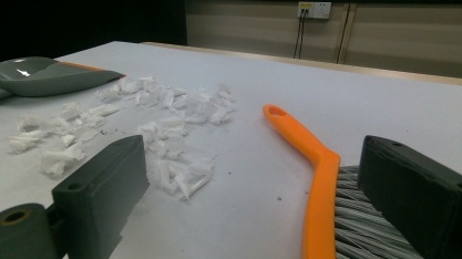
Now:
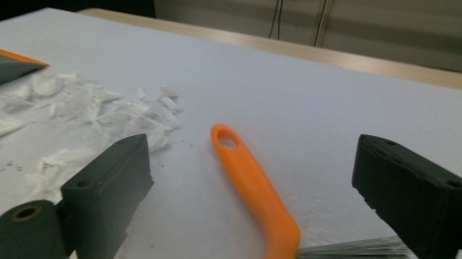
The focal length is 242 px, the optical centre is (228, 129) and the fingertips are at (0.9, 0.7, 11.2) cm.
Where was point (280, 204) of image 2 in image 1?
[322, 149]
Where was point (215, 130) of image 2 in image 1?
[266, 107]
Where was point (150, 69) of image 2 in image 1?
[206, 75]
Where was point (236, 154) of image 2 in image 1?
[285, 119]
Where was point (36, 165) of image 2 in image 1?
[135, 130]
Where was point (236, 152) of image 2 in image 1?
[284, 118]
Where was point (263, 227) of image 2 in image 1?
[311, 160]
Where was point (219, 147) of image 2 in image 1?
[271, 116]
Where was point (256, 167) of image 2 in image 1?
[301, 129]
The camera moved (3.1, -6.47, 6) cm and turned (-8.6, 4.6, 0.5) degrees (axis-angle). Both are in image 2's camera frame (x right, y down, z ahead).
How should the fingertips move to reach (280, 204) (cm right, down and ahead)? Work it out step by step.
In image 1: (322, 149)
Lens distortion: small
With the camera's turn undone = (322, 149) rotated by (8.6, -4.6, -0.5) degrees = (300, 112)
Disparity in y = 112 − 204 = -92 px
Pixels from centre = 112 − 129 = -17 px
Depth = (focal length × move down − pixels from centre × move ahead) / disparity = (242 × (-6.47) − (-17) × 6) / (-92) = (-1565.74 − (-102)) / (-92) = -1463.74 / (-92) = 15.9 cm
Right of the camera = (x − centre x) × depth / focal length = (280 − 228) × 15.9 / 242 = 3.4 cm
Down from the camera = (y − centre y) × depth / focal length = (204 − 129) × 15.9 / 242 = 4.9 cm
From the fingertips = (right, down, depth) − fingertips = (3.4, 4.9, 15.9) − (0.9, 0.7, 11.2) = (2.5, 4.2, 4.7) cm
Between the fingers? no
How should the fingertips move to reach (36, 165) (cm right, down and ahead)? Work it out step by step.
In image 1: (135, 130)
Lens distortion: small
With the camera's turn undone = (135, 130) rotated by (8.6, -4.6, -0.5) degrees = (111, 94)
Disparity in x = 111 − 36 = 75 px
Pixels from centre = 111 − 228 = -117 px
Depth = (focal length × move right − pixels from centre × move ahead) / disparity = (242 × 3.1 − (-117) × 6) / 75 = (750.2 − (-702)) / 75 = 1452.2 / 75 = 19.4 cm
Right of the camera ≈ -15.7 cm
Down from the camera ≈ 2.9 cm
From the fingertips = (right, down, depth) − fingertips = (-15.7, 2.9, 19.4) − (0.9, 0.7, 11.2) = (-16.6, 2.2, 8.2) cm
Between the fingers? no
